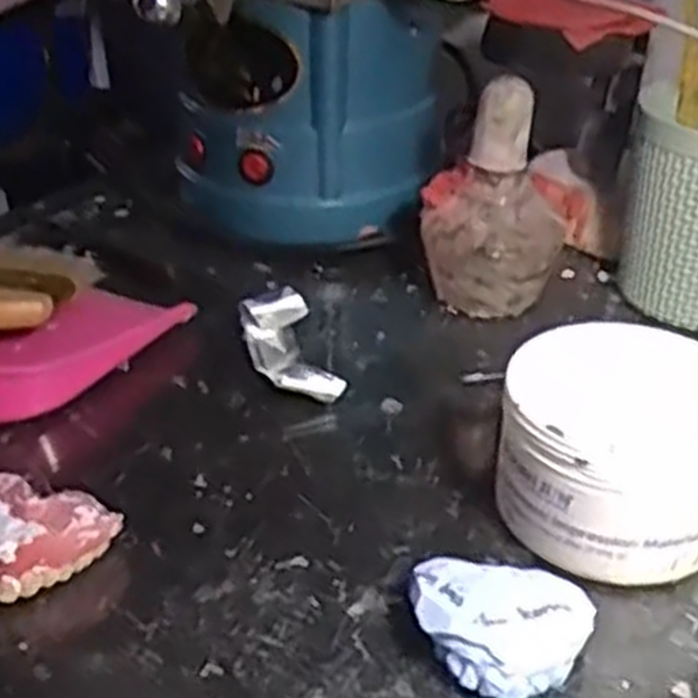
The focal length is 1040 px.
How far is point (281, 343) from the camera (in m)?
0.491
